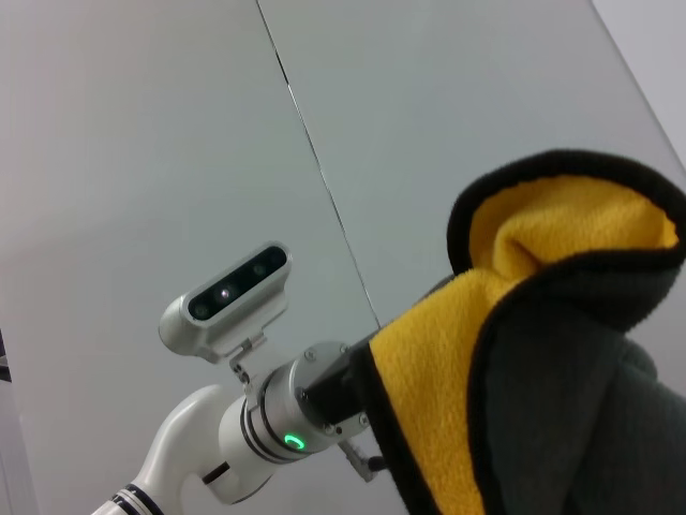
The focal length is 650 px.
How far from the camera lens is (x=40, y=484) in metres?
0.589

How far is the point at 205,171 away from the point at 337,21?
237mm

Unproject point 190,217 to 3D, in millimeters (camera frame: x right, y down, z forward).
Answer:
(-169, -44, 686)

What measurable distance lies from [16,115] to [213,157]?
0.758ft

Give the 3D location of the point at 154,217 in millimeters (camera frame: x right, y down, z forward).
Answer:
(-206, -44, 686)

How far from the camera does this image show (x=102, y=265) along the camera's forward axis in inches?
26.31

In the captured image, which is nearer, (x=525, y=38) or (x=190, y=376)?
(x=190, y=376)

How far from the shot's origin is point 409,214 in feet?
2.263

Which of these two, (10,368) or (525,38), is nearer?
(10,368)

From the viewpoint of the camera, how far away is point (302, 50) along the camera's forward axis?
751 millimetres

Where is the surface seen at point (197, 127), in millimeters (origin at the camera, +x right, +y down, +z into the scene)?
(-169, -146, 723)

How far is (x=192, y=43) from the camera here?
75.7cm

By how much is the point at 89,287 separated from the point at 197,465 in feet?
0.989

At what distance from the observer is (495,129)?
722 mm

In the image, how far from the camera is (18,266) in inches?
26.42

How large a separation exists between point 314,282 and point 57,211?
28.3 centimetres

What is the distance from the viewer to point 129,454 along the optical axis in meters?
0.600

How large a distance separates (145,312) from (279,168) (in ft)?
0.673

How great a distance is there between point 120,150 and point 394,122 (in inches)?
11.92

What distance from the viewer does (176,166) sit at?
27.84 inches
